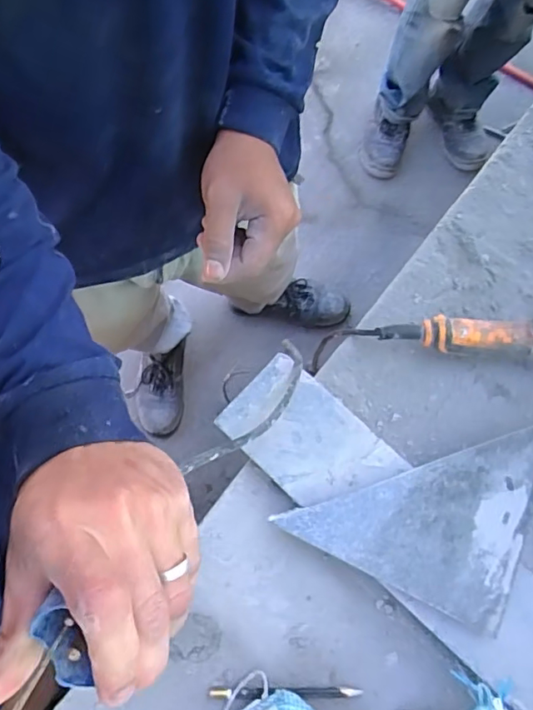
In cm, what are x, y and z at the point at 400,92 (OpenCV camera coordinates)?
(31.3, -61.9, 128.8)

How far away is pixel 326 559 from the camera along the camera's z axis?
19.66 inches

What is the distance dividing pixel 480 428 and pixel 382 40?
4.193ft

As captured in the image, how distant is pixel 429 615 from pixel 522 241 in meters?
0.378

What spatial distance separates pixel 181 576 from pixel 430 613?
30.8 cm

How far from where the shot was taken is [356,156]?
1.408 m

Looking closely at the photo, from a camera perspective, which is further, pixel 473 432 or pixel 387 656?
pixel 473 432

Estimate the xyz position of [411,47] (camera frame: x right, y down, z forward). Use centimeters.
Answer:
(30.4, -64.8, 114.9)

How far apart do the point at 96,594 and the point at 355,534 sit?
0.308m

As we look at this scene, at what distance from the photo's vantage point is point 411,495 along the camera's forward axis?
1.567ft

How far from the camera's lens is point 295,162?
1.815 ft

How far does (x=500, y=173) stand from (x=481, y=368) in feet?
0.732

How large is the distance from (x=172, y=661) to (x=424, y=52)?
118.7 centimetres

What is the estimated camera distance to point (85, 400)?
282mm

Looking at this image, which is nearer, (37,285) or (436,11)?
(37,285)

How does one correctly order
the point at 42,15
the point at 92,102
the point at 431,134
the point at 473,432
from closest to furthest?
the point at 42,15 → the point at 92,102 → the point at 473,432 → the point at 431,134

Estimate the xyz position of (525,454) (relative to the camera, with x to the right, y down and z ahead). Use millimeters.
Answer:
(222, 85, 492)

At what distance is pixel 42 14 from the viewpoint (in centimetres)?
28.5

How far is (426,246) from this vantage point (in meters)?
0.583

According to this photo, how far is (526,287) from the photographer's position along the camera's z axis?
22.74 inches

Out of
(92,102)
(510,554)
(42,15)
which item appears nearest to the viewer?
(42,15)

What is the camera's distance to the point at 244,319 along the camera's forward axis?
130.7cm

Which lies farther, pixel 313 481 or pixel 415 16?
pixel 415 16
